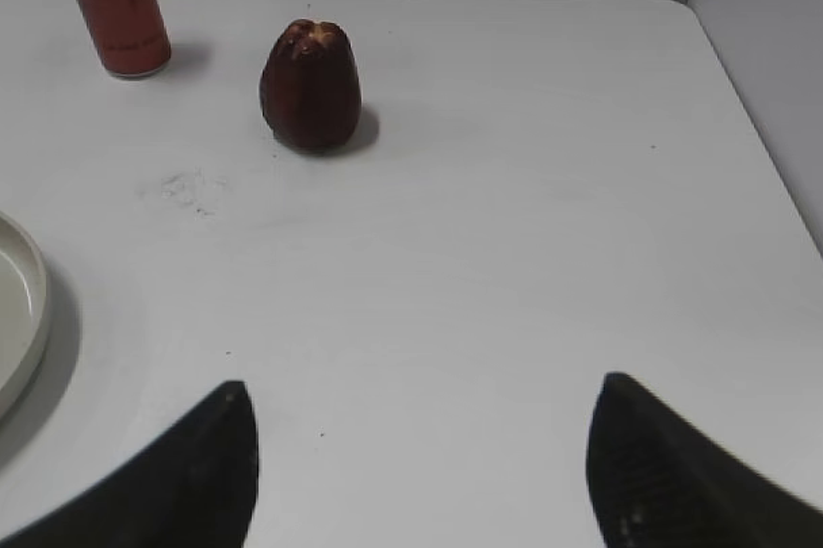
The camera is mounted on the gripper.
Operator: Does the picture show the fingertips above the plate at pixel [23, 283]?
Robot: no
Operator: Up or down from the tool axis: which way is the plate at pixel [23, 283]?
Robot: down
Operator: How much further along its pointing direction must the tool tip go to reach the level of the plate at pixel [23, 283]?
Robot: about 25.6 cm
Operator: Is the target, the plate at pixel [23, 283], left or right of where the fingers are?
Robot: left
